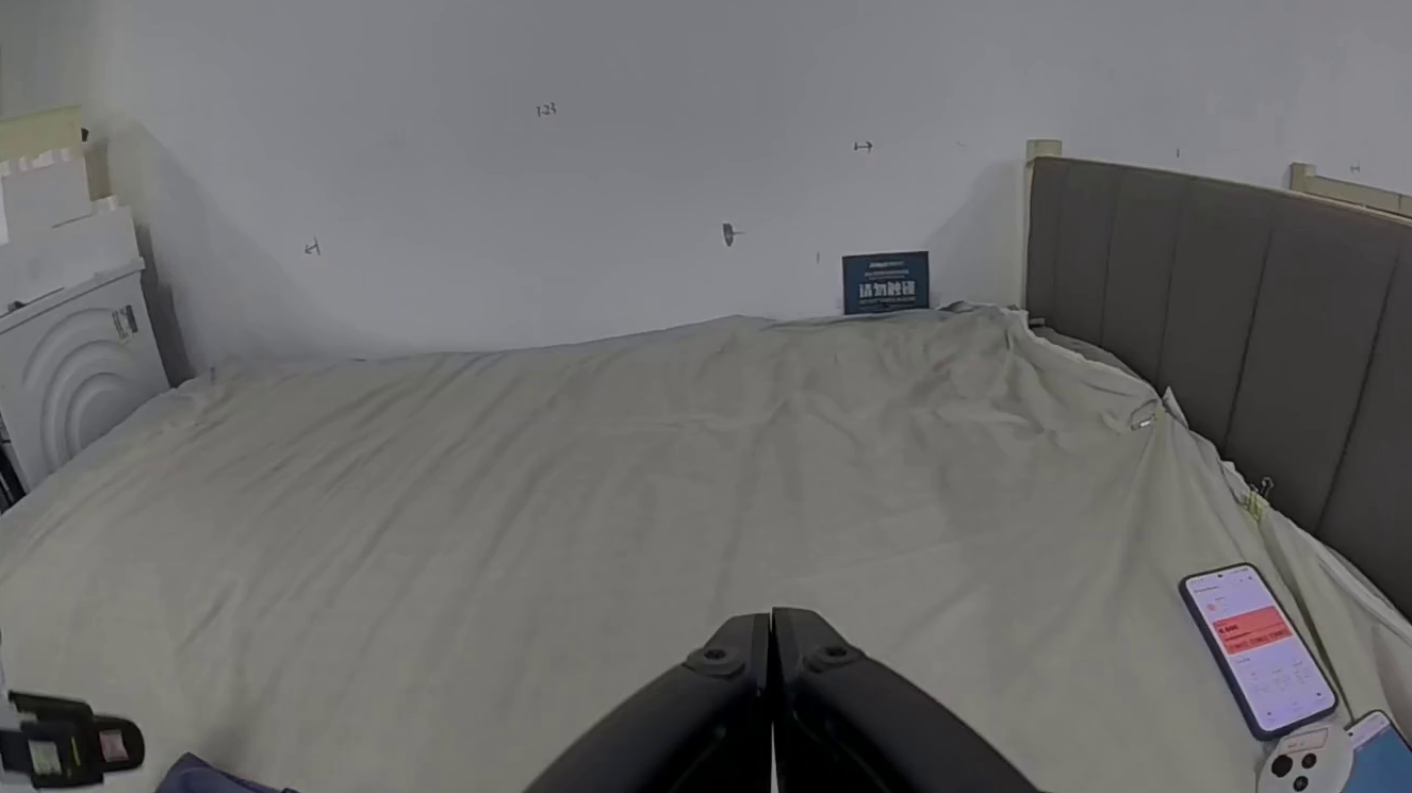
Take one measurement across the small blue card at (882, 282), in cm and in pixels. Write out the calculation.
Physical span ~ 17.5 cm
Opposite edges: (844, 285), (928, 280)
Apparent span = sqrt((928 - 844)**2 + (285 - 280)**2) = 84 px
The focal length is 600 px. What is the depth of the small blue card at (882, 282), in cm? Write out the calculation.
Distance = focal length * physical span / apparent span = 600 * 17.5 / 84 = 125.0 cm
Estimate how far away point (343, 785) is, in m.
0.273
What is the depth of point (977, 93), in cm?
108.7
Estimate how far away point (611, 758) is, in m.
0.060
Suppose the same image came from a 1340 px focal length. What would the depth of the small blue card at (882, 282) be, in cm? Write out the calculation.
Distance = focal length * physical span / apparent span = 1340 * 17.5 / 84 = 279.2 cm
